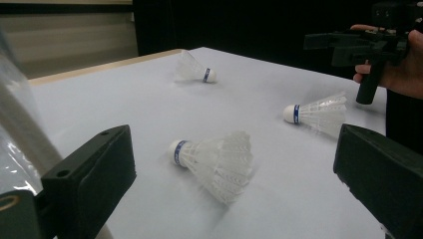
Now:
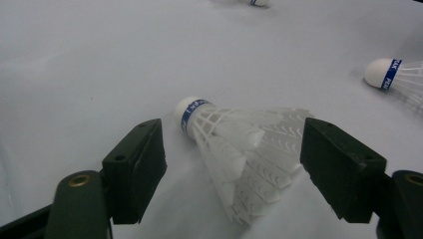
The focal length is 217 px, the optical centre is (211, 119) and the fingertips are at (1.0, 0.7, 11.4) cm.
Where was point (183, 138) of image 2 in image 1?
[176, 168]
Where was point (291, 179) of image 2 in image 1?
[248, 180]
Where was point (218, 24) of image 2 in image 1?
[184, 96]
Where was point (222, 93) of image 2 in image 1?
[196, 136]
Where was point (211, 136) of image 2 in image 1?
[194, 163]
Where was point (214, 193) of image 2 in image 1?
[205, 193]
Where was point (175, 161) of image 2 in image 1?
[172, 182]
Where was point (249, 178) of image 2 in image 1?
[223, 183]
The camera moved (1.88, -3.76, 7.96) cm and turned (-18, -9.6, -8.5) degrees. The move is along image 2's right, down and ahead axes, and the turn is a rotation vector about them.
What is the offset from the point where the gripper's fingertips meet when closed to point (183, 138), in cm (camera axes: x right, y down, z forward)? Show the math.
In image 1: (176, 168)
Lens distortion: small
Without the rotation = (176, 168) rotated by (18, 9.6, 8.5) degrees = (211, 96)
Parallax in y = 96 − 138 = -42 px
Pixels from centre = 96 − 119 = -23 px
Depth = (focal length × move down − pixels from centre × move ahead) / parallax = (217 × (-3.76) − (-23) × 7.96) / (-42) = (-815.92 − (-183.08)) / (-42) = -632.84 / (-42) = 15.1 cm
Right of the camera = (x − centre x) × depth / focal length = (183 − 211) × 15.1 / 217 = -1.9 cm
Down from the camera = (y − centre y) × depth / focal length = (138 − 119) × 15.1 / 217 = 1.3 cm
From the fingertips = (right, down, depth) − fingertips = (-1.9, 1.3, 15.1) − (1.0, 0.7, 11.4) = (-2.9, 0.6, 3.7) cm
Between the fingers? no
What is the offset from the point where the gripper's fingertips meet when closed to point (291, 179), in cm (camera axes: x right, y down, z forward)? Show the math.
In image 1: (248, 180)
Lens distortion: small
Without the rotation = (248, 180) rotated by (18, 9.6, 8.5) degrees = (280, 119)
Parallax in y = 119 − 179 = -60 px
Pixels from centre = 119 − 119 = 0 px
Depth = (focal length × move down − pixels from centre × move ahead) / parallax = (217 × (-3.76) − 0 × 7.96) / (-60) = (-815.92 − 0) / (-60) = -815.92 / (-60) = 13.6 cm
Right of the camera = (x − centre x) × depth / focal length = (291 − 211) × 13.6 / 217 = 5.0 cm
Down from the camera = (y − centre y) × depth / focal length = (179 − 119) × 13.6 / 217 = 3.8 cm
From the fingertips = (right, down, depth) − fingertips = (5.0, 3.8, 13.6) − (1.0, 0.7, 11.4) = (4.0, 3.1, 2.2) cm
Between the fingers? no
